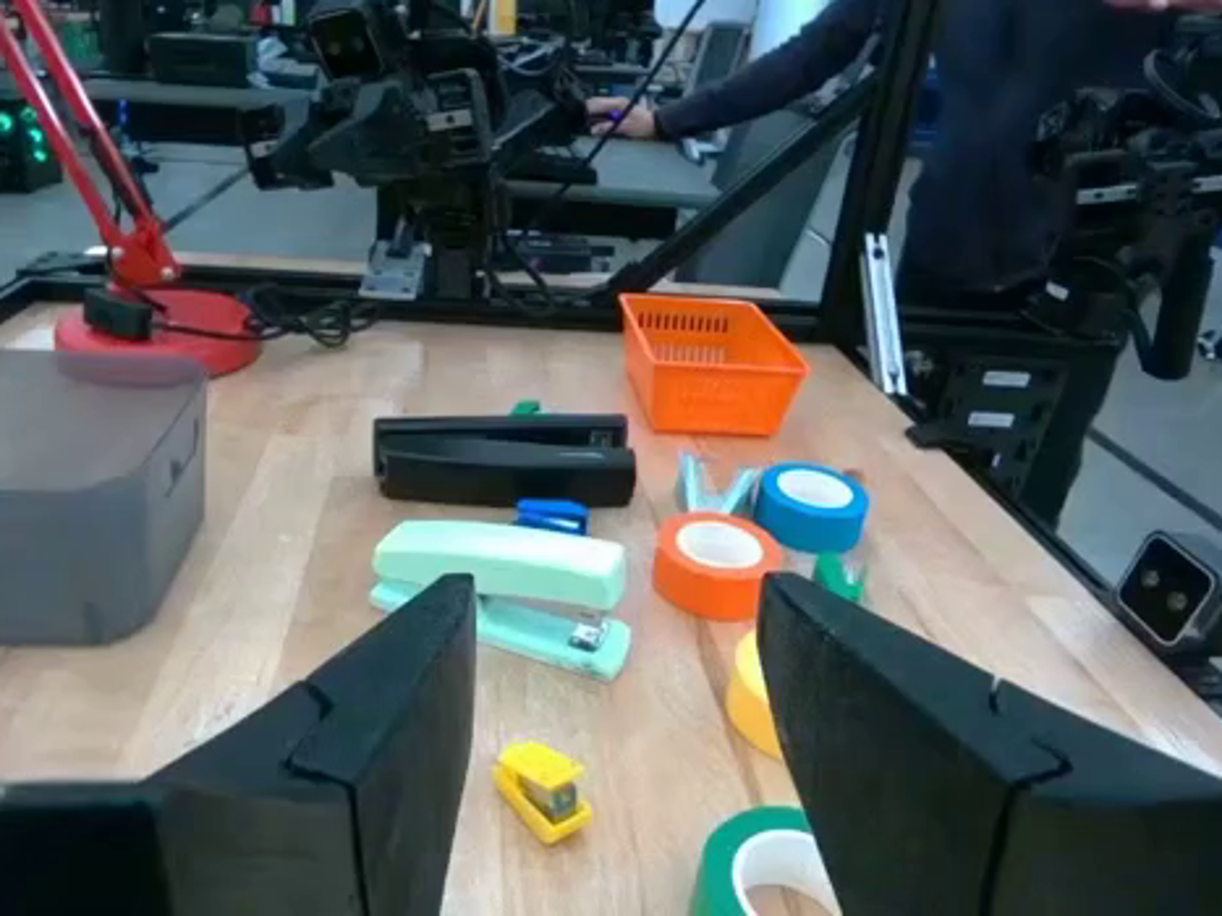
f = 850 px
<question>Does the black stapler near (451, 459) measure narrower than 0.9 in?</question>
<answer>No.</answer>
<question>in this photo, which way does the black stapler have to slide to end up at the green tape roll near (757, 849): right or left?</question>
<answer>Right.</answer>
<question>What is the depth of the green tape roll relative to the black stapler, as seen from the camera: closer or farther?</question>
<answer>Closer.</answer>
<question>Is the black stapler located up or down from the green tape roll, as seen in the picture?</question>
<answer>Up.</answer>
